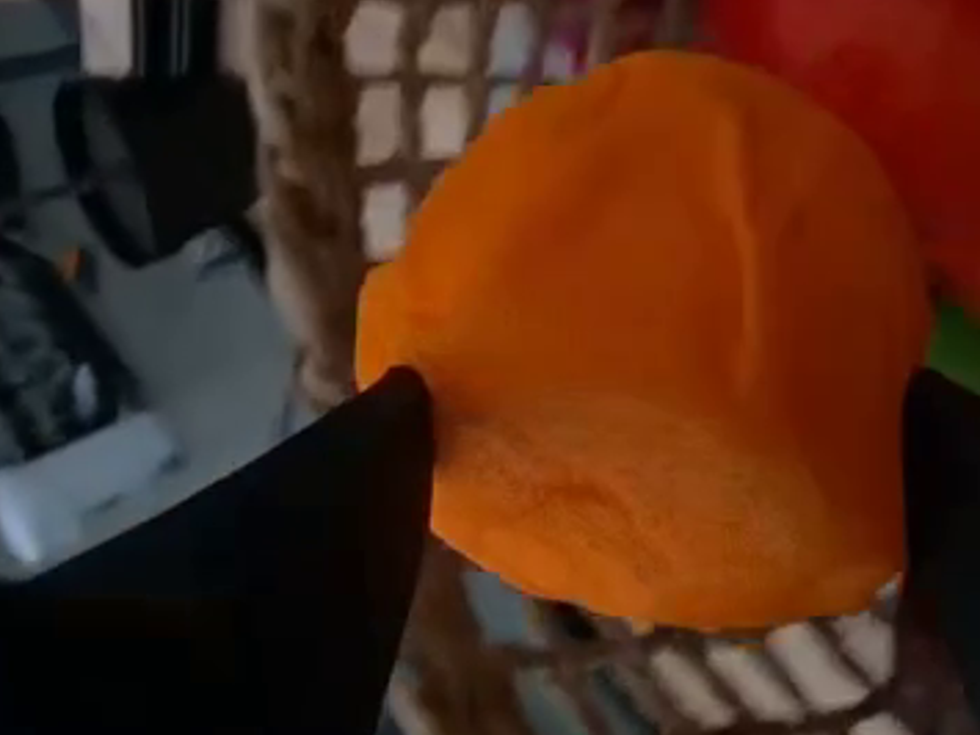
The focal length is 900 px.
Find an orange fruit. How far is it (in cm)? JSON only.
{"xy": [647, 302], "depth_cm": 10.5}
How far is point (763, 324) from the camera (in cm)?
10.3
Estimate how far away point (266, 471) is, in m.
0.07
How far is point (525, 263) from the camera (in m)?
0.11
